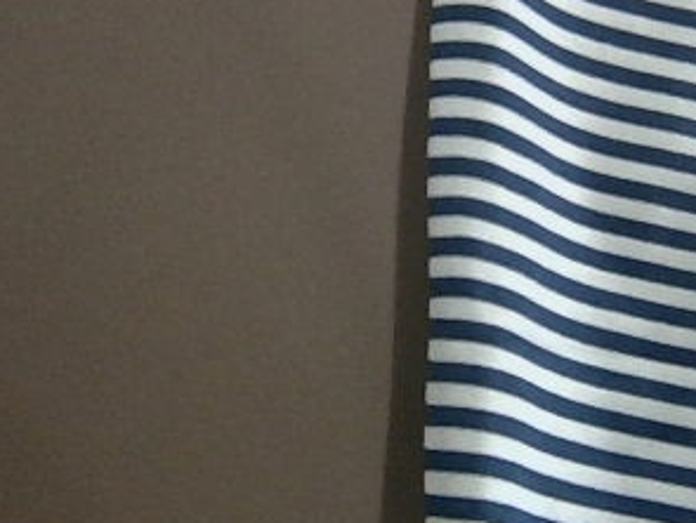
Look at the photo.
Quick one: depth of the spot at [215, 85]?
18.5 centimeters
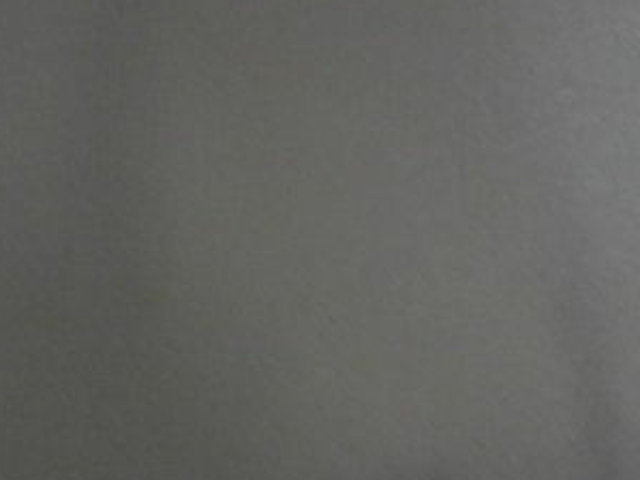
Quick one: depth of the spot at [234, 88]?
19.6 centimeters
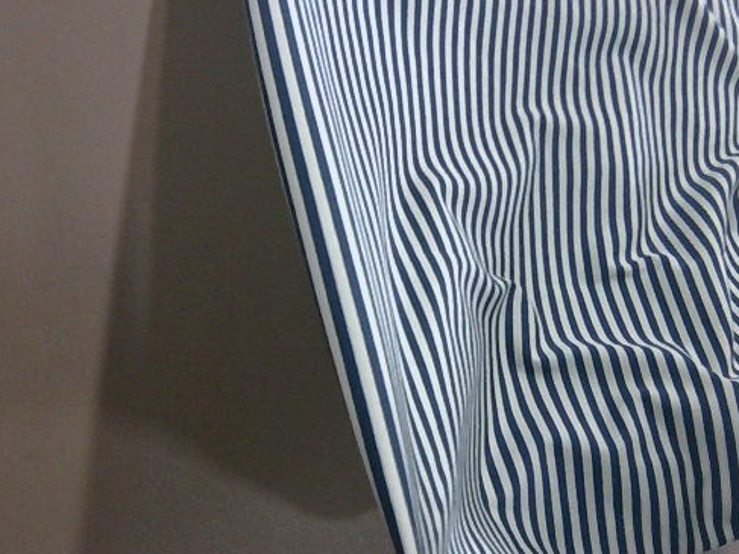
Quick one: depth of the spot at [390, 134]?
25.9 centimeters
